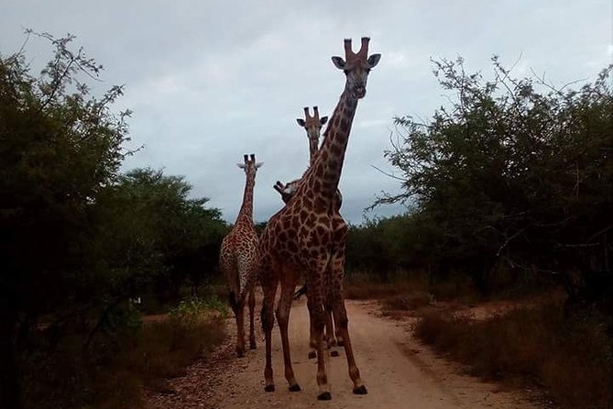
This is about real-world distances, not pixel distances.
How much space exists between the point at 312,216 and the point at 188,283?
17.2 metres

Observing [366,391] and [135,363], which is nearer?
[366,391]

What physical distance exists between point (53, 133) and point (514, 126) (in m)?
6.26

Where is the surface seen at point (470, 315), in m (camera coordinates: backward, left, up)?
(-15.44, -3.91, -2.65)

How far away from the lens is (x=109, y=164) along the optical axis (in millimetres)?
8828

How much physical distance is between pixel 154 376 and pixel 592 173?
688cm

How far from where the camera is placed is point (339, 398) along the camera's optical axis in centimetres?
807

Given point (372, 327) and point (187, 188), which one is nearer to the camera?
point (372, 327)

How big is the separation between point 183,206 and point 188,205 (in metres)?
0.57

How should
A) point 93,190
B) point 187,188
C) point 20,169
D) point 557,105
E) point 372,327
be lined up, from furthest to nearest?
point 187,188, point 372,327, point 557,105, point 93,190, point 20,169

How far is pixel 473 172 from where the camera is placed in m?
9.55

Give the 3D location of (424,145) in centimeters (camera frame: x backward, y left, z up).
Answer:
(-1131, -206, 103)

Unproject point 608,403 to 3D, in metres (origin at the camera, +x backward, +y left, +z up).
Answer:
(-6.57, -3.07, -2.01)

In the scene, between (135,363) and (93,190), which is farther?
(135,363)

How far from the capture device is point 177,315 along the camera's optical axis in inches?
600

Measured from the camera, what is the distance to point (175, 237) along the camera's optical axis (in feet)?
72.9

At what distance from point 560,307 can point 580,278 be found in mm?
655

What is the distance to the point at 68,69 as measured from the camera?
804cm

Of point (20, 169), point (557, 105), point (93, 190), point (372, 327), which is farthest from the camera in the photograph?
point (372, 327)

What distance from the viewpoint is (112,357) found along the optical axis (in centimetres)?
1022

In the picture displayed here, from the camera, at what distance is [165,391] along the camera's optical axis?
9.32 meters

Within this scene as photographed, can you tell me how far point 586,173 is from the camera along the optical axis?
26.2 feet

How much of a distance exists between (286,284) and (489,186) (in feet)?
10.8
